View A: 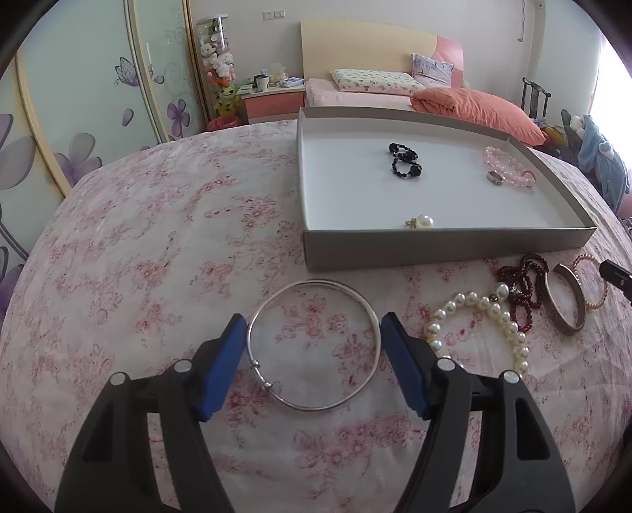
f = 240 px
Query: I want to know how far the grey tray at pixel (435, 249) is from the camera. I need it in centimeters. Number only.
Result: 13.2
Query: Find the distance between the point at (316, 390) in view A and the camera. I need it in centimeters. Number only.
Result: 10.4
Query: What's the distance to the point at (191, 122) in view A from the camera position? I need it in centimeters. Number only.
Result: 148.0
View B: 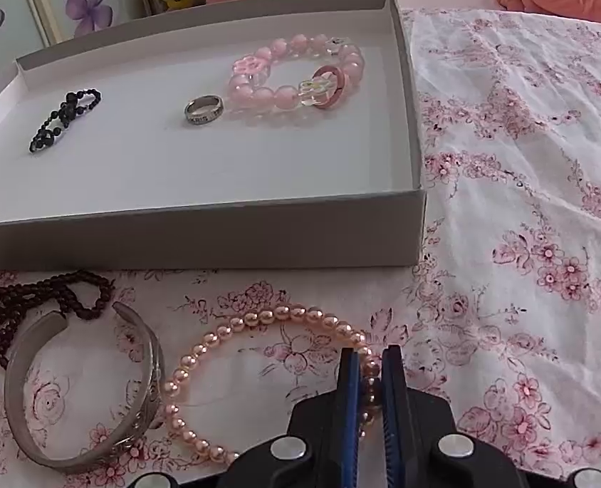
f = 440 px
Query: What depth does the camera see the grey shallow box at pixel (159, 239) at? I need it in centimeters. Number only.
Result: 14.6
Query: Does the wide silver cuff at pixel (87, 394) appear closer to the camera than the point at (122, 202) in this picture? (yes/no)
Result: Yes
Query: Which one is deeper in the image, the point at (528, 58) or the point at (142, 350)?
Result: point at (528, 58)
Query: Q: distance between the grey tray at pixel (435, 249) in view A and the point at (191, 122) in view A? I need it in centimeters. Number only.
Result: 198.4
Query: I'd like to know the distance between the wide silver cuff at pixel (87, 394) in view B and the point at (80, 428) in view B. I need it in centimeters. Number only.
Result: 1.3
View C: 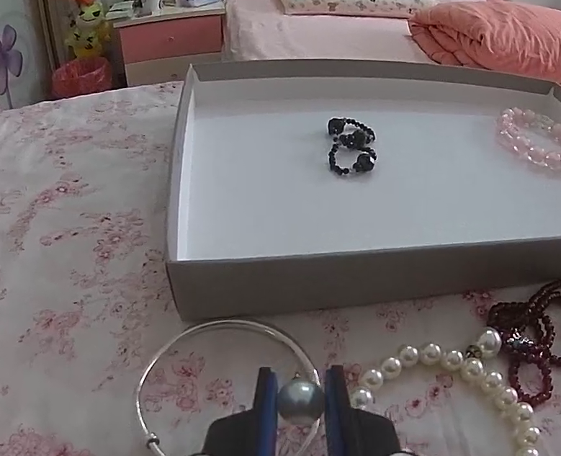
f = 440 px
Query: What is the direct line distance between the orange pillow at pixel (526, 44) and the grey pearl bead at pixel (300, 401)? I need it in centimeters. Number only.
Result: 124.2
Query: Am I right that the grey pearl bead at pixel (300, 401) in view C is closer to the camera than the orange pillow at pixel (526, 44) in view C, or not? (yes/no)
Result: Yes
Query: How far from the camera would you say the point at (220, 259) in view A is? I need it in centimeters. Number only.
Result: 15.4
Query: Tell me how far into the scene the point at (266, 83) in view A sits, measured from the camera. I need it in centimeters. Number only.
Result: 145.3
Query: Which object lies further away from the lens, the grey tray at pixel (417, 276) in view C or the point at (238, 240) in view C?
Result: point at (238, 240) in view C
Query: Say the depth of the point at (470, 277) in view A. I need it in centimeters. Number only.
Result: 13.9
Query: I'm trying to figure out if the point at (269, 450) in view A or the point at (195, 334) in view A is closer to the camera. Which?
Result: point at (269, 450) in view A
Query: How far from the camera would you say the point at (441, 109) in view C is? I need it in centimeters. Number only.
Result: 33.2
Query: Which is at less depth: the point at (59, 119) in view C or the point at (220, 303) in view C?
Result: point at (220, 303) in view C
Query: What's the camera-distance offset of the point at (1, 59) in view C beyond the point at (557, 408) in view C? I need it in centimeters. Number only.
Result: 122.9
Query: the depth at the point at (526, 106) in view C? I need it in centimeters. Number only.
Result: 34.2
